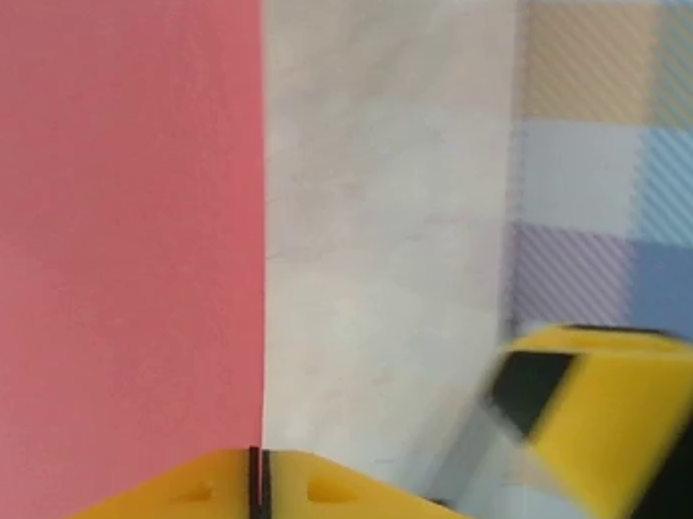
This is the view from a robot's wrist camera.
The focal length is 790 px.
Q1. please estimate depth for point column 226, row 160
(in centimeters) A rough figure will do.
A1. 23 centimeters

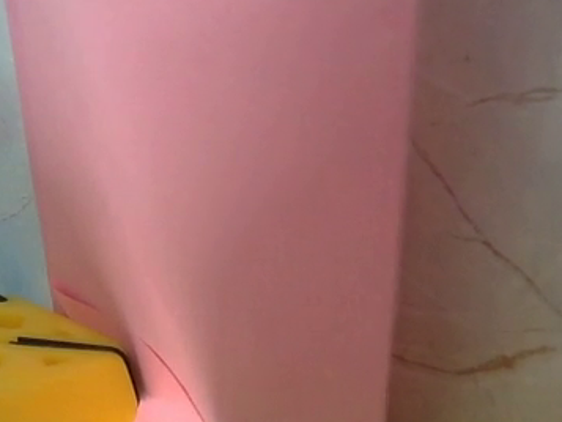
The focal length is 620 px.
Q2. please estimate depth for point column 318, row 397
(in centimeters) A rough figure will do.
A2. 9 centimeters

